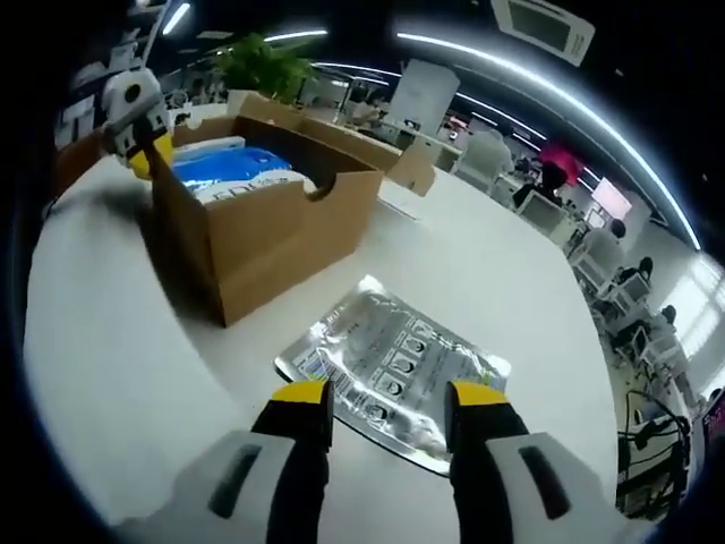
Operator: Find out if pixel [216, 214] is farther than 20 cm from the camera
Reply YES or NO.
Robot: NO
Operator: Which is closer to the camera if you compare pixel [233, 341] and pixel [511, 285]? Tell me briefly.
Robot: Pixel [233, 341], by the look of it.
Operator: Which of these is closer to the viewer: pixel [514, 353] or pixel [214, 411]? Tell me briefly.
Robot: Looks like pixel [214, 411].
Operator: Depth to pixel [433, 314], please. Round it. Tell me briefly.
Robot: Maybe 22 cm.
